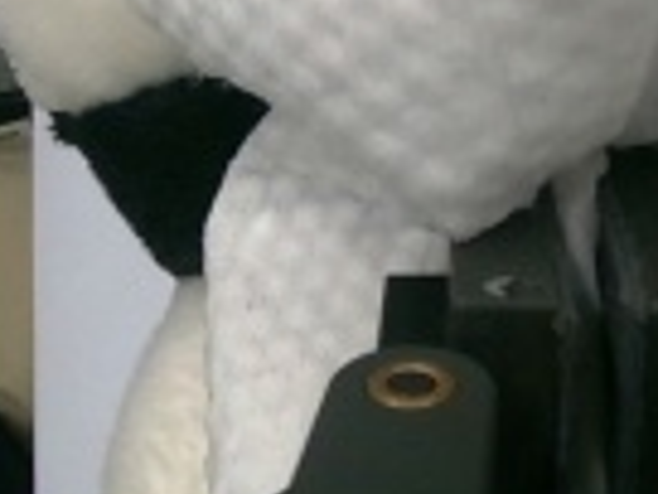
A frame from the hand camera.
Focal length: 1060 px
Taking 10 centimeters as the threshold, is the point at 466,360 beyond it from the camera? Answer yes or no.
no
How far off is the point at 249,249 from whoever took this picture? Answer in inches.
4.2 inches, roughly.
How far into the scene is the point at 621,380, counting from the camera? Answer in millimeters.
Estimated at 81 millimeters.
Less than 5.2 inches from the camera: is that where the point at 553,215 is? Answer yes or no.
yes
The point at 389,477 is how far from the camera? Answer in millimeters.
Depth: 64 millimeters.
